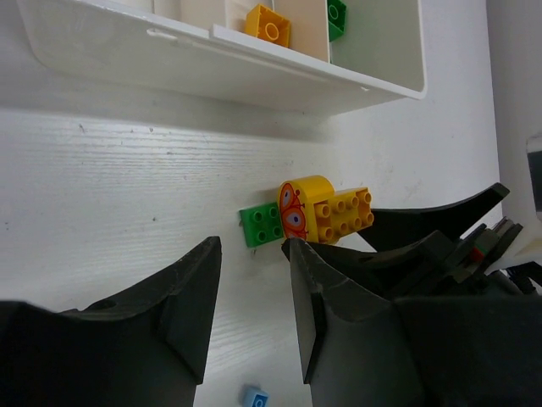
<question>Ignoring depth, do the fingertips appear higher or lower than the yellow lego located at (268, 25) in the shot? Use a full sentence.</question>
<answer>The fingertips are lower in the shot.</answer>
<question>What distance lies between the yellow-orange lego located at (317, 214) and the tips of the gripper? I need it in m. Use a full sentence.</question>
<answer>The straight-line distance between the gripper tips and the yellow-orange lego located at (317, 214) is 0.094 m.</answer>
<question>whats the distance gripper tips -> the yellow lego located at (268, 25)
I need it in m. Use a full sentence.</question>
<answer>Measured at the fingertips, my distance to the yellow lego located at (268, 25) is 0.197 m.</answer>
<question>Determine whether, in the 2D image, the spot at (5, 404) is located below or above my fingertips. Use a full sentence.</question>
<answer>The spot at (5, 404) appears below the fingertips in the 2D image.</answer>
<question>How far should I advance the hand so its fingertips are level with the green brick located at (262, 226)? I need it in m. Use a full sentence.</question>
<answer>The forward offset of the green brick located at (262, 226) from the gripper's fingertips along the gripper's pointing direction is 0.074 m.</answer>
